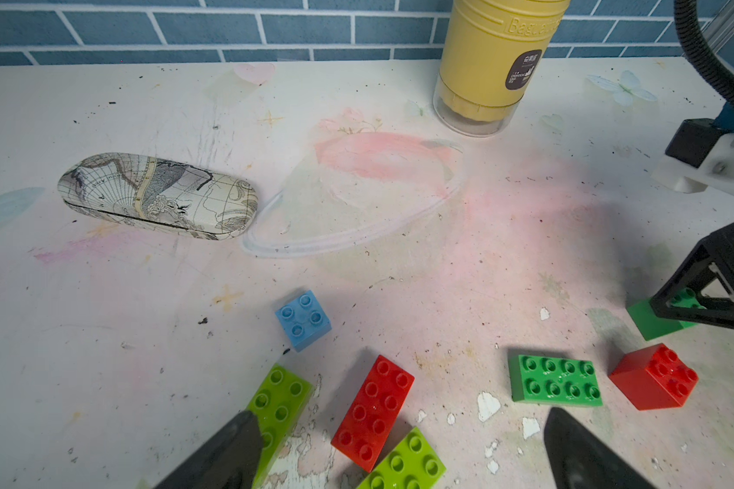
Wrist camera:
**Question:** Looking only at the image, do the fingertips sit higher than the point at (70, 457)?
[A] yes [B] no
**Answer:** [A] yes

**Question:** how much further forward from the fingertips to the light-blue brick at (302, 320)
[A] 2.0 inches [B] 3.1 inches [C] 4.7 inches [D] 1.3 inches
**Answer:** [C] 4.7 inches

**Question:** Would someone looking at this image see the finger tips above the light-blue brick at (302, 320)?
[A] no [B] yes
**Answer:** [A] no

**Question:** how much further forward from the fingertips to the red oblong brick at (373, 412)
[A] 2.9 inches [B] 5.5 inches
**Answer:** [A] 2.9 inches

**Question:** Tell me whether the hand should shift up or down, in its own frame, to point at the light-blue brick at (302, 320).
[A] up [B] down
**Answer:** [B] down

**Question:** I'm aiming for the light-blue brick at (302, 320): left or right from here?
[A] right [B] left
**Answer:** [B] left

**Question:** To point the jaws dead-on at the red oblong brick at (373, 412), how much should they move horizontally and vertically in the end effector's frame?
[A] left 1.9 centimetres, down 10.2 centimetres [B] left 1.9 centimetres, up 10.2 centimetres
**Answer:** [A] left 1.9 centimetres, down 10.2 centimetres

